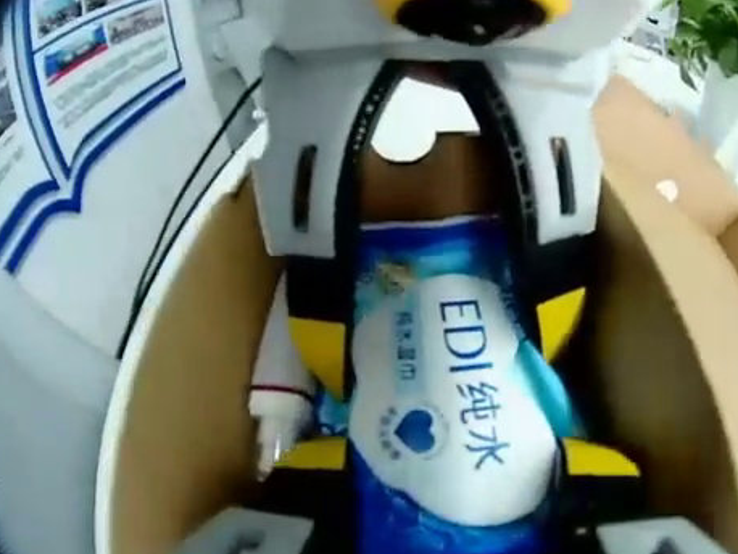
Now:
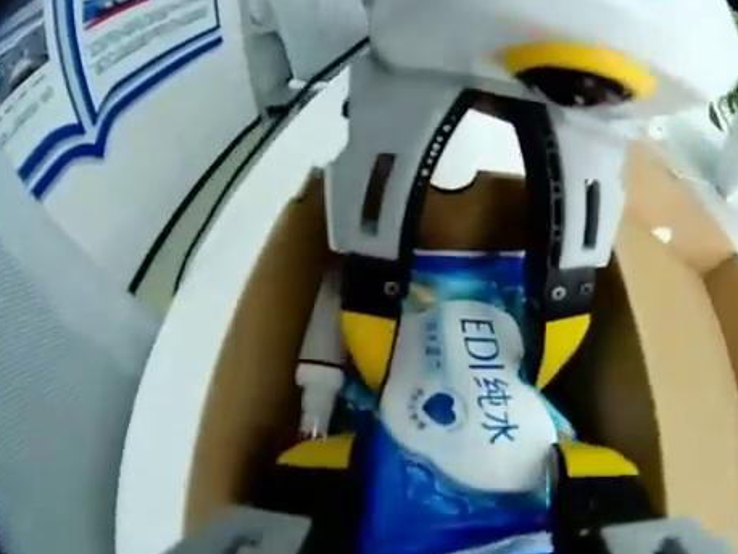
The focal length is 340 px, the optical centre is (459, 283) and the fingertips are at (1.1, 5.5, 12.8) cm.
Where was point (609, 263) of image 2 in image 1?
[597, 227]
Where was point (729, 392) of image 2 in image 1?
out of view
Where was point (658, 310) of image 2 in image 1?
[683, 271]
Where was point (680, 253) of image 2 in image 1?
[690, 211]
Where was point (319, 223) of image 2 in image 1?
[257, 225]
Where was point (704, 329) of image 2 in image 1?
[733, 292]
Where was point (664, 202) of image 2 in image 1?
[660, 151]
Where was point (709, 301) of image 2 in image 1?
[730, 263]
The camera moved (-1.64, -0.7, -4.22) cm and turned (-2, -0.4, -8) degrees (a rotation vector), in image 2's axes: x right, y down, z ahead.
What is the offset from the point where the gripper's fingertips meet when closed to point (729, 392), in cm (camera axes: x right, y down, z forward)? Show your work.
In image 1: out of view, so can't triangulate
Depth ≈ 16.0 cm
Right of the camera ≈ 17.5 cm
Down from the camera ≈ 7.0 cm
Offset = (right, down, depth) - fingertips = (17.5, 7.0, 16.0) - (1.1, 5.5, 12.8) = (16.4, 1.5, 3.2) cm
Would closing now pinch that exact spot? no
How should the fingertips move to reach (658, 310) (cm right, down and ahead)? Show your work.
In image 1: (683, 271)
Lens distortion: noticeable, but triangulation still works here
With the camera's turn undone = (683, 271) rotated by (2, 0.4, 8) degrees = (687, 291)
Disparity in x = 687 - 658 = 29 px
Pixels from centre = 687 - 459 = 228 px
Depth = (focal length · move right - pixels from centre · move ahead) / disparity = (340 · (-1.64) - 228 · (-4.22)) / 29 = (-557.6 - (-962.16)) / 29 = 404.56 / 29 = 14.0 cm
Right of the camera ≈ 9.4 cm
Down from the camera ≈ 1.2 cm
Offset = (right, down, depth) - fingertips = (9.4, 1.2, 14.0) - (1.1, 5.5, 12.8) = (8.3, -4.3, 1.2) cm
Would closing now pinch that exact spot? no
